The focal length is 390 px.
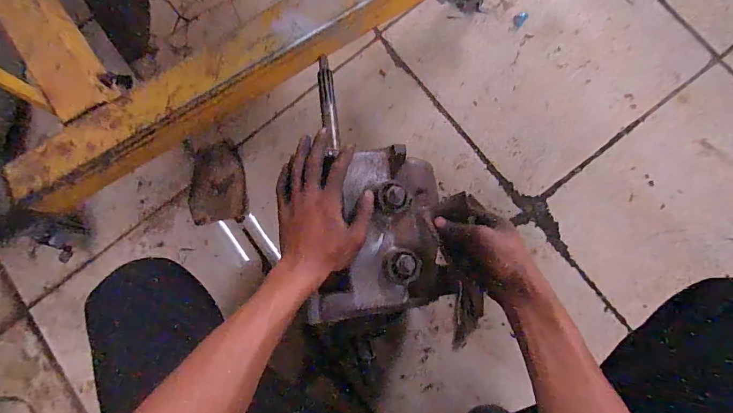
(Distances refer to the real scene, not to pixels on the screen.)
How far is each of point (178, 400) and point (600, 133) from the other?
26.98 inches

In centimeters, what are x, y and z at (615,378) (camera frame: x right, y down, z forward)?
(45.8, 31.6, 72.0)

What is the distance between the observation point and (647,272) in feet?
2.04

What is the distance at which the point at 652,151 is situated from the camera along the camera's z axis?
0.63 m

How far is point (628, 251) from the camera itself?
2.076ft

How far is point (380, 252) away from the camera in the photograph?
462 mm

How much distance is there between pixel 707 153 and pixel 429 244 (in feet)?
1.61

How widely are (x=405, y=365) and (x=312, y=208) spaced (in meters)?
0.34

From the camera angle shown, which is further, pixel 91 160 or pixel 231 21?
pixel 231 21

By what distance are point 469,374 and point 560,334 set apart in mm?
310

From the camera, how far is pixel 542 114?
65.6 centimetres

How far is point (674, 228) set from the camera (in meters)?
0.61

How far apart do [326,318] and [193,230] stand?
0.39m

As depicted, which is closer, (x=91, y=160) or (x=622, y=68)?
(x=91, y=160)

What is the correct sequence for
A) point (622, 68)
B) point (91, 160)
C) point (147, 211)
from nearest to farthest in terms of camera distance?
point (91, 160), point (622, 68), point (147, 211)

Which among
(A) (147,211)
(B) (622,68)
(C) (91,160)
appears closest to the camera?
(C) (91,160)

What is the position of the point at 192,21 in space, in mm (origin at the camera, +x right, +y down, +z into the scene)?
(-334, -355, 752)

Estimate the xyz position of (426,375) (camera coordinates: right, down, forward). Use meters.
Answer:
(0.096, 0.271, 0.631)

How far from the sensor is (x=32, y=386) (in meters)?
0.69

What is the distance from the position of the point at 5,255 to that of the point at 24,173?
240 millimetres

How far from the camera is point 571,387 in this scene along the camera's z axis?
34.2 cm

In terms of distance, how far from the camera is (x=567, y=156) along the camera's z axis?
0.64 m
